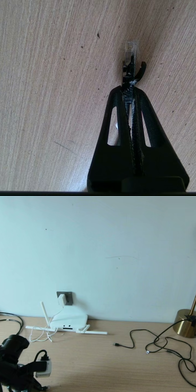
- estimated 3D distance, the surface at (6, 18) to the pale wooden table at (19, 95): 5.8 cm
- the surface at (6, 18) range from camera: 12.9 cm
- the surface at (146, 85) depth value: 13.3 cm
